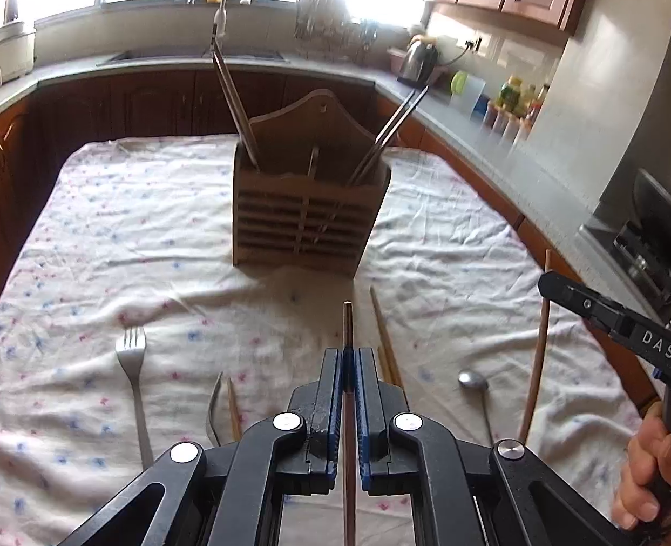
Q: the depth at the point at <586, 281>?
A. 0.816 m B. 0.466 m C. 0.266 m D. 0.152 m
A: B.
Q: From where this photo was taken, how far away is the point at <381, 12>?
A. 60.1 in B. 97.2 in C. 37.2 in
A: A.
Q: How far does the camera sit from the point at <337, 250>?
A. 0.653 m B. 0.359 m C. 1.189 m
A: B.
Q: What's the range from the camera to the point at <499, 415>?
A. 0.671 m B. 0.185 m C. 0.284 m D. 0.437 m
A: C.
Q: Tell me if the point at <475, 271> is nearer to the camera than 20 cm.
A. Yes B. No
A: B.
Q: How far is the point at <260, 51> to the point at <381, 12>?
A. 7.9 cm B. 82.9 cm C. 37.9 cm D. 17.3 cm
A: B.
